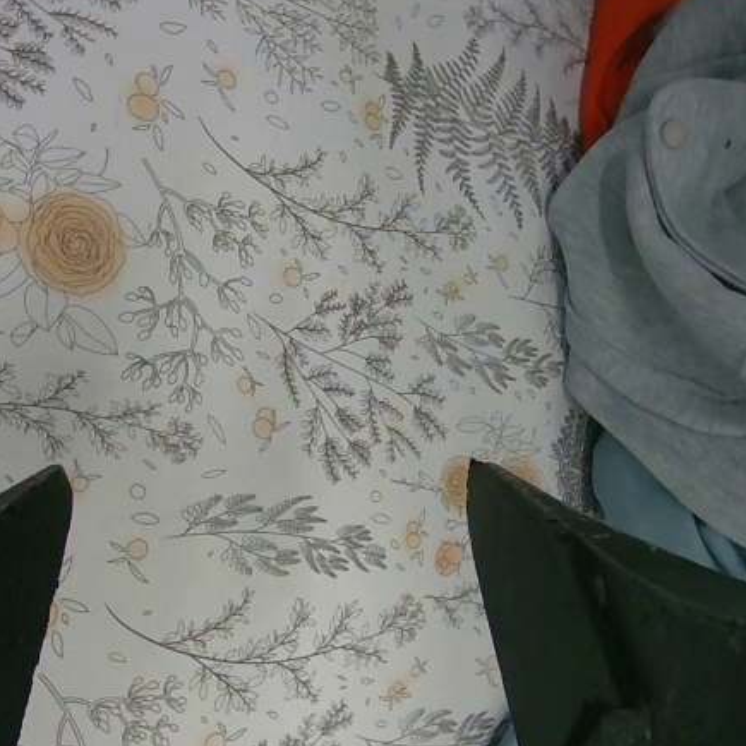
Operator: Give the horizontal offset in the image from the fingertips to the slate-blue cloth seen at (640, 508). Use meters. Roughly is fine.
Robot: right: 0.20 meters
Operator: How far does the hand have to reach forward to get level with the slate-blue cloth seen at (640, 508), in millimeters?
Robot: around 108 millimeters
